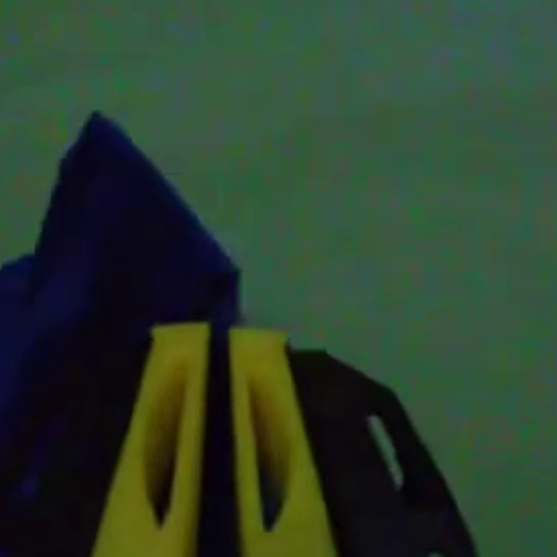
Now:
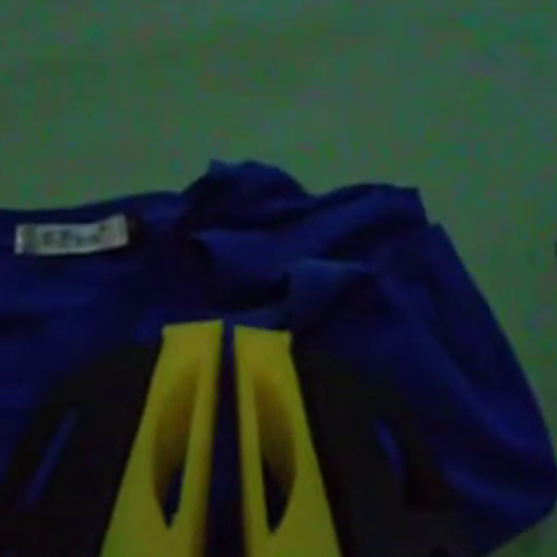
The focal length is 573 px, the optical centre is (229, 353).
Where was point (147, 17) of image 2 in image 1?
[454, 73]
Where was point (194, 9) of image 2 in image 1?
[504, 66]
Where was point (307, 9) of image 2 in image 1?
out of view
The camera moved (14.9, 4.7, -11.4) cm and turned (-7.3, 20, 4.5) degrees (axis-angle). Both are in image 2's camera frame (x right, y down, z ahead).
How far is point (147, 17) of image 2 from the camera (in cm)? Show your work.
Same point in image 1: (454, 73)
Lens distortion: too large to triangulate
Estimated depth ≈ 77.3 cm
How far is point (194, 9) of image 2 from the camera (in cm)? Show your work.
Same point in image 1: (504, 66)
Lens distortion: too large to triangulate
Estimated depth ≈ 79.5 cm
